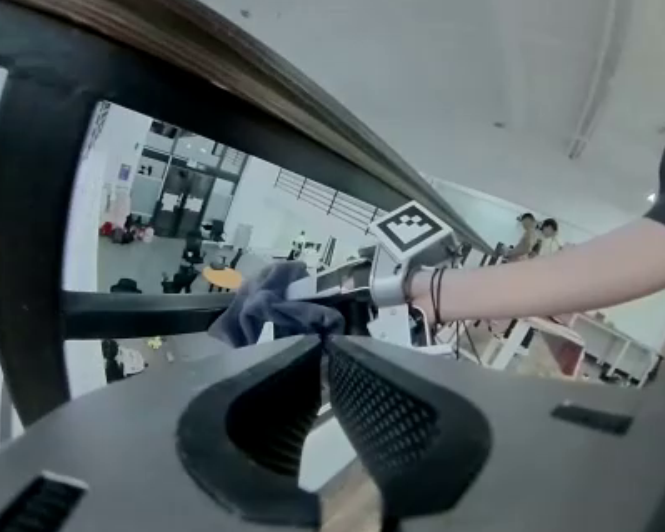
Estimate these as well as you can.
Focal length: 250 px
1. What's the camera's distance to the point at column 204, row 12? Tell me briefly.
Depth: 0.097 m.
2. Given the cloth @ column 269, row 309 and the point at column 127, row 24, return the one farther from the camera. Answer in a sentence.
The more distant is the cloth @ column 269, row 309.
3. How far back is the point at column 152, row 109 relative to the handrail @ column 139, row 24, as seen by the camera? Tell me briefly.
0.044 m more distance.
